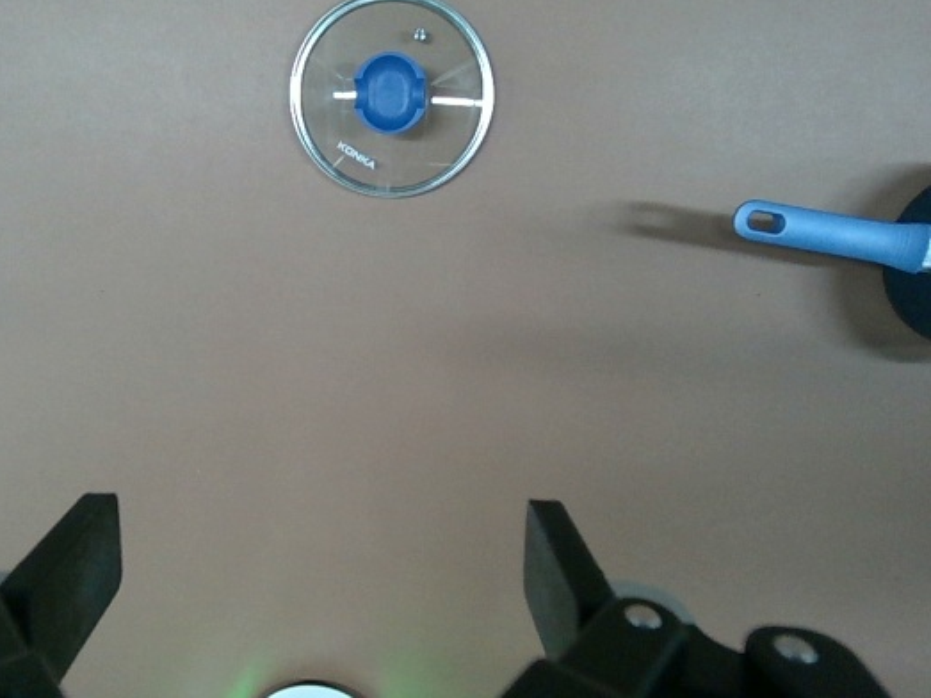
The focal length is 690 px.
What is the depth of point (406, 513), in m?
0.663
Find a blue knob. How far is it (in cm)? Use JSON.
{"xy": [390, 82], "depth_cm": 53.6}
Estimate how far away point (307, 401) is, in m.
0.646
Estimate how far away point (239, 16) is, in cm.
58.3
